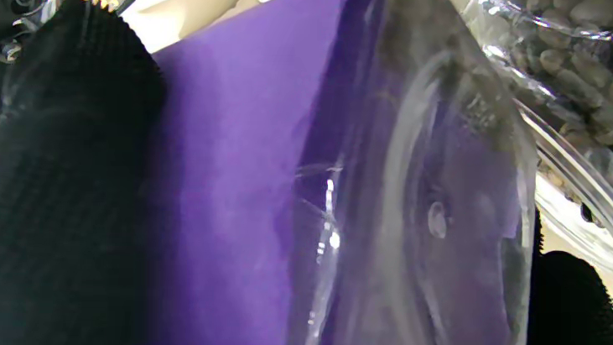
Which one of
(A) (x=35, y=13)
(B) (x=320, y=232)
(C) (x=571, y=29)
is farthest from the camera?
(A) (x=35, y=13)

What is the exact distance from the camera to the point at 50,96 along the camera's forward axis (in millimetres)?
63

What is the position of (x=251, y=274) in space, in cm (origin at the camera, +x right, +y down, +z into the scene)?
(-0.7, 1.3, 5.7)

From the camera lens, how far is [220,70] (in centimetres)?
7.1

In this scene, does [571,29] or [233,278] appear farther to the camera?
[571,29]

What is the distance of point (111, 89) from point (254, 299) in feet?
0.12

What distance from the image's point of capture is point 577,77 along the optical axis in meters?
0.11

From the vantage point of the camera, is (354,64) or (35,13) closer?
(354,64)

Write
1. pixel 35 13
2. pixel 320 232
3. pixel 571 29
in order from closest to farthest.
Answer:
pixel 320 232
pixel 571 29
pixel 35 13

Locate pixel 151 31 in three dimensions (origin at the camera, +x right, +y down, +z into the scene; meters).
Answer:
(-0.340, -0.308, 1.008)

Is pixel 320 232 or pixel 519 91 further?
pixel 519 91

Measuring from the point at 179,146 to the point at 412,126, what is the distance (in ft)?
0.11

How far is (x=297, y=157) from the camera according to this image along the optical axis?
58 millimetres

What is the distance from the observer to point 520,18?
0.407ft

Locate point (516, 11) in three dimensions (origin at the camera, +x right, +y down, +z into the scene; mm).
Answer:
(57, -44, 125)

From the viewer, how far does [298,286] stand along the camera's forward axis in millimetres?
54

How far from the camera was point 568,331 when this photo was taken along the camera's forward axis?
104 mm

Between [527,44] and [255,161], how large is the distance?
96mm

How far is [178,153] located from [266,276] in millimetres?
25

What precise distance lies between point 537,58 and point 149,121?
0.10m

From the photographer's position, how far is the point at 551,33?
0.12 metres

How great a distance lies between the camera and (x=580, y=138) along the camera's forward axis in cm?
11.5
